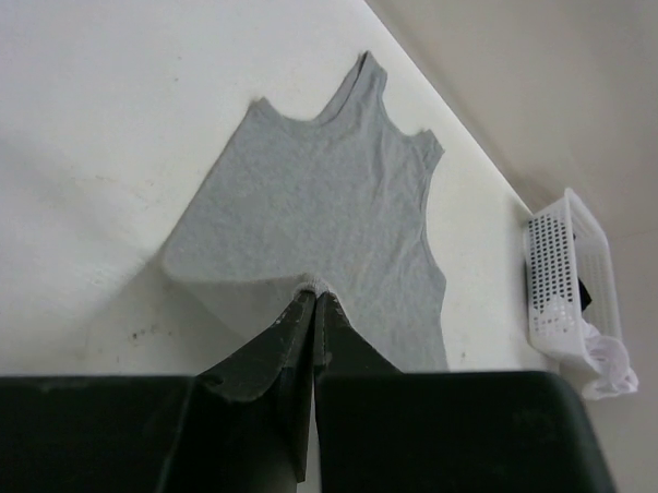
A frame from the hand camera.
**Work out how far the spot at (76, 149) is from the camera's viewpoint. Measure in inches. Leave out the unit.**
12.3

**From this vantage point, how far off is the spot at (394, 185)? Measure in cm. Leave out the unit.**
59.1

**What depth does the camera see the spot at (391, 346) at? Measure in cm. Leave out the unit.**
51.1

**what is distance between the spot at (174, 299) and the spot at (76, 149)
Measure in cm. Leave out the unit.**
13.2

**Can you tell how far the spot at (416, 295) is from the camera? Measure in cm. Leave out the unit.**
56.9

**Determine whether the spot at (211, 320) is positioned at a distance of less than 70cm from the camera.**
Yep

